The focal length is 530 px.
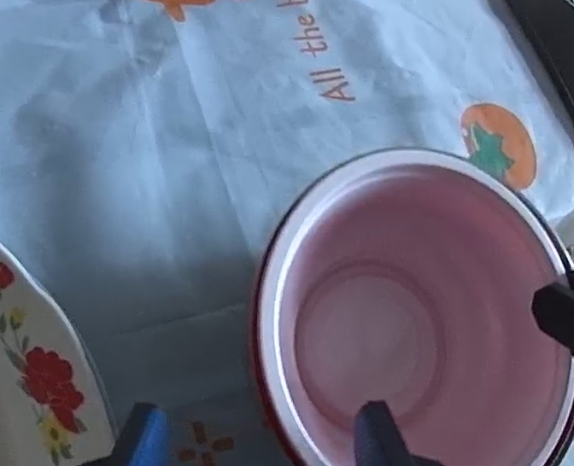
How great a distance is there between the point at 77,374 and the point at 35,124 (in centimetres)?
12.1

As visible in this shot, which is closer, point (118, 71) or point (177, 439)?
point (177, 439)

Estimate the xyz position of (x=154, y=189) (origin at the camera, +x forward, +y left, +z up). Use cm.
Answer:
(20.8, 5.4, 1.8)

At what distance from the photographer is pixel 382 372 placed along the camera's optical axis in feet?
0.63

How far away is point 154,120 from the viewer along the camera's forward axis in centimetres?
21.8

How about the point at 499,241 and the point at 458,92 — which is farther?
the point at 458,92

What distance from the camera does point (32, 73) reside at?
21.2 centimetres

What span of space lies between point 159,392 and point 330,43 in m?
0.19

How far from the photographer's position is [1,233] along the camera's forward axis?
185 mm

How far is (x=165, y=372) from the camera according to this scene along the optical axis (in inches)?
7.28

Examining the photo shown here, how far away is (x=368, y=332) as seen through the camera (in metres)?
0.20

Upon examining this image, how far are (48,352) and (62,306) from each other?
0.04 m

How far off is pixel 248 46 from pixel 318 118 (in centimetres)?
5.1

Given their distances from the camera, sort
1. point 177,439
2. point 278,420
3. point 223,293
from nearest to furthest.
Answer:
1. point 278,420
2. point 177,439
3. point 223,293

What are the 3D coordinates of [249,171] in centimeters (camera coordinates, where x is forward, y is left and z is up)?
(22.1, 1.6, 2.7)

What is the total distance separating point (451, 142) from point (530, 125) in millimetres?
65

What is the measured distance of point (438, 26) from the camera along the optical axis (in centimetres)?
28.5

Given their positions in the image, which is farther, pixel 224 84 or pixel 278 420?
pixel 224 84

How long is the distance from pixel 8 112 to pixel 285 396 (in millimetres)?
172

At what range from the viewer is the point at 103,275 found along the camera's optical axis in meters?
0.19

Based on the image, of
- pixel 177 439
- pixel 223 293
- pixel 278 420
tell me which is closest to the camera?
pixel 278 420

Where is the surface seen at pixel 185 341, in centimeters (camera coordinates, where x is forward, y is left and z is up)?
(19.1, 3.8, -4.1)

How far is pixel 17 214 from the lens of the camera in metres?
0.19
